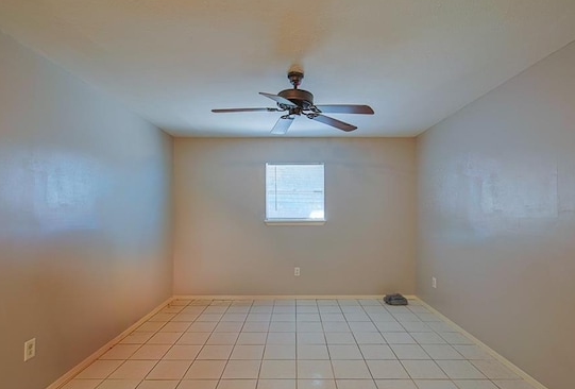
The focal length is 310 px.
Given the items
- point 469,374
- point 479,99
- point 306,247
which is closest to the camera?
point 469,374

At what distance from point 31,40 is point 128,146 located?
1.35m

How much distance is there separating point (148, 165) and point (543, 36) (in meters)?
3.66

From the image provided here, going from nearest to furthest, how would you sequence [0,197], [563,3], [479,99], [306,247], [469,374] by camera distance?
[563,3]
[0,197]
[469,374]
[479,99]
[306,247]

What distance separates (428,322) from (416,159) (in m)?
2.14

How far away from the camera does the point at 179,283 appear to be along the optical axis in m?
4.30

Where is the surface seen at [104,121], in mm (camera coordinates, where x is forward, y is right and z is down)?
(2789, -1614, -640)

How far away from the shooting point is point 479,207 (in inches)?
108

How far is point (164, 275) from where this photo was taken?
3.99m

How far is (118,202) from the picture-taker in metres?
2.97

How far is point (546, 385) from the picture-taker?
197 cm

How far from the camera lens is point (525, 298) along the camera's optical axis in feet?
7.14

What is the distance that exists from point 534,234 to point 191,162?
3.87m

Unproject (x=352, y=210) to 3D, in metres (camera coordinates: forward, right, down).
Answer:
(4.31, 0.92, 0.24)

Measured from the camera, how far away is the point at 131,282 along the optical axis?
10.4ft

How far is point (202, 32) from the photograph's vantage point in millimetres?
1777

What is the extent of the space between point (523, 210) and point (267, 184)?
2.96 m

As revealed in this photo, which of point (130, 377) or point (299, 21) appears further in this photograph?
point (130, 377)

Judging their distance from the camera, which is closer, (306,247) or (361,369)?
(361,369)

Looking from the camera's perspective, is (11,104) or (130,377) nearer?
(11,104)

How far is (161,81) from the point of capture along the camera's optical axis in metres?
2.47

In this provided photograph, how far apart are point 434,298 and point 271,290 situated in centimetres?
209

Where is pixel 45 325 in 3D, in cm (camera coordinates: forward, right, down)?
(206, -161, 87)
